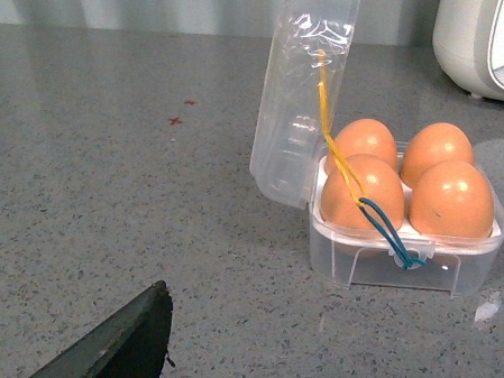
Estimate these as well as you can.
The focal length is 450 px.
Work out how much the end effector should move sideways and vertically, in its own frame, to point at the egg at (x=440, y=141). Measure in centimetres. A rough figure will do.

6 to the right, 3 down

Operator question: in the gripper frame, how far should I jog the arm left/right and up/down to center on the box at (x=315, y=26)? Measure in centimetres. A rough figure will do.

1 to the left, 4 up

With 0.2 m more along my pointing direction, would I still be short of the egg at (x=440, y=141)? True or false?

false

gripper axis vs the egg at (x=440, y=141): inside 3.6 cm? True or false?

false

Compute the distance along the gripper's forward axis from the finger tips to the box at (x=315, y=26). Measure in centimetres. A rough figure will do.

10

